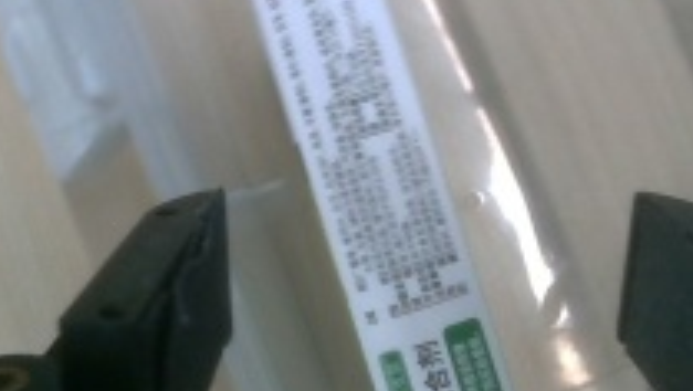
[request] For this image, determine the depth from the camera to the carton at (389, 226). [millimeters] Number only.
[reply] 151
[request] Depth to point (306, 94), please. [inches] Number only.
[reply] 6.0
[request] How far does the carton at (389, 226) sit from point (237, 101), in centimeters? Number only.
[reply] 11.7
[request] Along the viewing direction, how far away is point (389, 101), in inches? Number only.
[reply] 6.0
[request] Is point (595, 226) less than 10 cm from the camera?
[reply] no
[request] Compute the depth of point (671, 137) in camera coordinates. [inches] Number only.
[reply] 9.8
